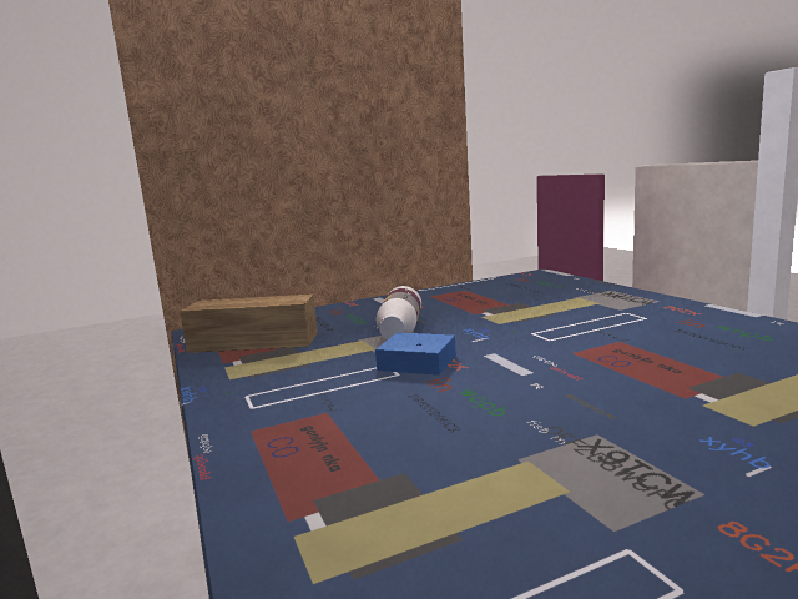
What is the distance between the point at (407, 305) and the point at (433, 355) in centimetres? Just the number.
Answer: 12.9
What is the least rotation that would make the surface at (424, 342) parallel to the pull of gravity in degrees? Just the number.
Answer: 90
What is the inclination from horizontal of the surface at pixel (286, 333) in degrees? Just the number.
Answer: 90
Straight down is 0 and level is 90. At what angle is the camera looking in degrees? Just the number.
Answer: 77
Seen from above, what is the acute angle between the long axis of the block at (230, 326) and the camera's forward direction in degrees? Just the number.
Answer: 86
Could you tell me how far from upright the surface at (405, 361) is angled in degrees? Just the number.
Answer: 0
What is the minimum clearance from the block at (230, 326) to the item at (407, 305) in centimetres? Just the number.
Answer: 8.5
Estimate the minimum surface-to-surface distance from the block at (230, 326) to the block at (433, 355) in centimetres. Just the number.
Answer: 12.0
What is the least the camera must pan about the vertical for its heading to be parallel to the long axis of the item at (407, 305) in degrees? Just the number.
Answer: 8
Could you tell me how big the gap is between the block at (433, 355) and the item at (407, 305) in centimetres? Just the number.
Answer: 1.0
